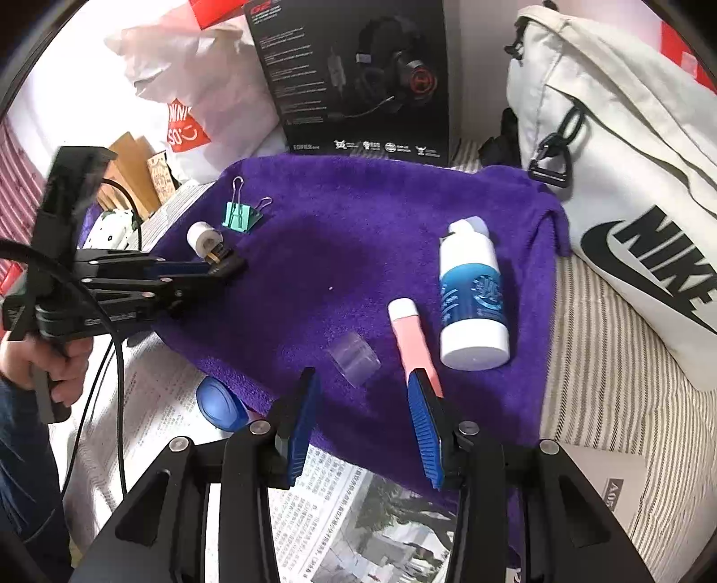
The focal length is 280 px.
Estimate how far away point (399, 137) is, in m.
0.25
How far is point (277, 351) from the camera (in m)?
0.17
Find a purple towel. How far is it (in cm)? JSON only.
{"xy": [344, 241], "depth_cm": 21.3}
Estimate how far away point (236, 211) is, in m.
0.24
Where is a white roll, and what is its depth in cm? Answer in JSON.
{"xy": [202, 237], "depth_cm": 21.6}
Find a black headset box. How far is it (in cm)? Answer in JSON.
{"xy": [362, 77], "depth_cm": 20.1}
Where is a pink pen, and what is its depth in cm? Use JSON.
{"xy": [402, 310], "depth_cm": 15.8}
